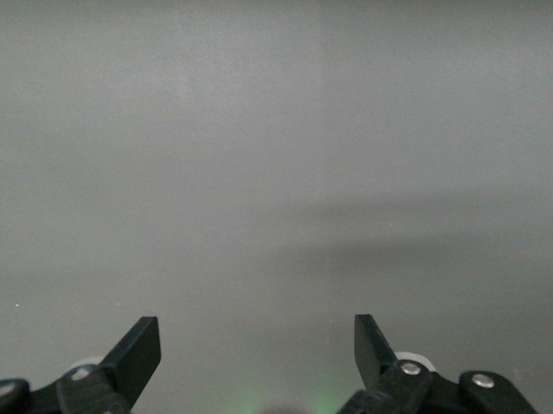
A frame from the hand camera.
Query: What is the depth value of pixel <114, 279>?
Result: 59.9 cm
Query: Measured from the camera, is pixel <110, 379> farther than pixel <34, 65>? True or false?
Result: false
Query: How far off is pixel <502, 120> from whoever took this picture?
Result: 52.2 cm
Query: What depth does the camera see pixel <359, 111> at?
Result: 52.2 cm
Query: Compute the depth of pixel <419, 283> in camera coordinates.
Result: 59.2 cm
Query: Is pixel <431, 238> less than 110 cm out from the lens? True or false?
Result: true
